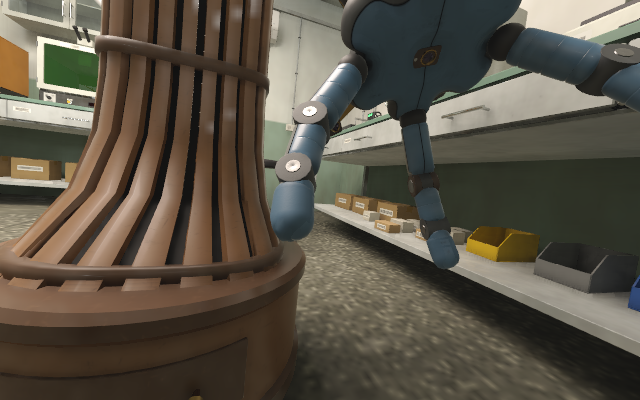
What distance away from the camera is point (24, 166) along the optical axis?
6.984ft

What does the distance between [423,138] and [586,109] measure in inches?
25.82

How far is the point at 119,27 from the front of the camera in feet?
1.66

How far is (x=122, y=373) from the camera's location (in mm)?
298

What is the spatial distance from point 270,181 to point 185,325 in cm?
303.8

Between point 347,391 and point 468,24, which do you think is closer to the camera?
point 468,24

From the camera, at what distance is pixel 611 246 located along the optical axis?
1.02 m

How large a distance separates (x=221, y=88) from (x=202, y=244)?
37.1 centimetres

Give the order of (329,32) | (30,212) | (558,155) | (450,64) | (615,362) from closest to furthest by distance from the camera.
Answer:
(450,64) → (615,362) → (558,155) → (30,212) → (329,32)

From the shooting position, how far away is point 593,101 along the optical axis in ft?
1.84

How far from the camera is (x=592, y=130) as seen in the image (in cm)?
66.6

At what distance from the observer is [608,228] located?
102.9cm

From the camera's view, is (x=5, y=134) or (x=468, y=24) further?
(x=5, y=134)

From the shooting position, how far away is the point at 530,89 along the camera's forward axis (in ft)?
2.25

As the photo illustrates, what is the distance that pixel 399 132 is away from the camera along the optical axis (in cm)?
122.2

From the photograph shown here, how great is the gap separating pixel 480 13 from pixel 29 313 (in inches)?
19.95

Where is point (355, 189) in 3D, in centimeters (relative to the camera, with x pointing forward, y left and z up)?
(316.1, -45.6, 13.5)

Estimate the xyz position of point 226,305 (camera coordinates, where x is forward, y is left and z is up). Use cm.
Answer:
(34.5, 13.1, -14.8)

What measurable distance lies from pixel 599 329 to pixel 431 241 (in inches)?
26.45

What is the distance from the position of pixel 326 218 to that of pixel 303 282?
1.91m

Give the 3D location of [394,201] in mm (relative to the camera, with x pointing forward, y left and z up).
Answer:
(2390, -724, -15)

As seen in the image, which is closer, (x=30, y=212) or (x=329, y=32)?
(x=30, y=212)

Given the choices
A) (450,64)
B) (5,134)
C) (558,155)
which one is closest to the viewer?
(450,64)
